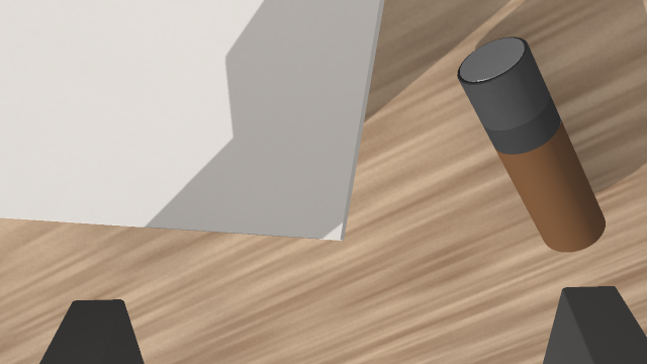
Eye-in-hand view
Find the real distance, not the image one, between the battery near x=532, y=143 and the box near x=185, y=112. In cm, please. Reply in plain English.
The distance of the battery near x=532, y=143 from the box near x=185, y=112 is about 7 cm.
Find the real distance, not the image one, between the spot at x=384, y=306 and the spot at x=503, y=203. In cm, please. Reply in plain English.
The distance of the spot at x=384, y=306 from the spot at x=503, y=203 is about 4 cm.
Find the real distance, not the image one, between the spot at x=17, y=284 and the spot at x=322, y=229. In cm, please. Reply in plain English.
The distance of the spot at x=17, y=284 from the spot at x=322, y=229 is about 9 cm.
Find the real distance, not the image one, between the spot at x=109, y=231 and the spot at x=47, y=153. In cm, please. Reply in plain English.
The distance of the spot at x=109, y=231 from the spot at x=47, y=153 is about 5 cm.
